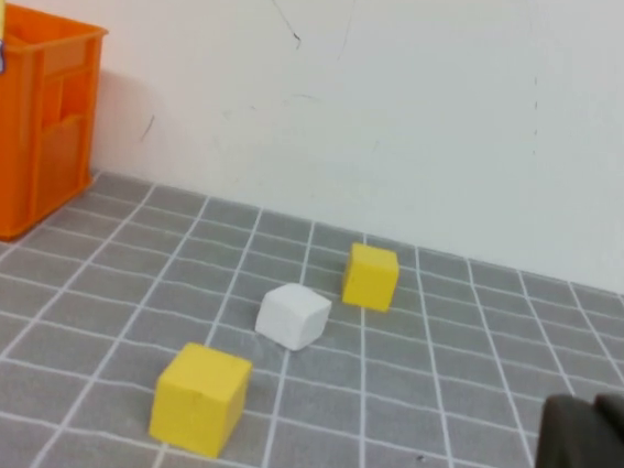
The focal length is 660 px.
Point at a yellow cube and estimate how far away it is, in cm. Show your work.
Pixel: (201, 388)
Edge pixels: (183, 447), (214, 350)
Apparent span = sqrt((214 - 183)^2 + (447 - 350)^2) = 102 px
Physical span: about 4.8 cm
Distance from the camera = focal length * physical span / apparent span = 660 * 4.8 / 102 = 31.1 cm
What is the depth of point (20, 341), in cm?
36.3
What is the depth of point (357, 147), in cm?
58.6
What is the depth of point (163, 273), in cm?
46.5
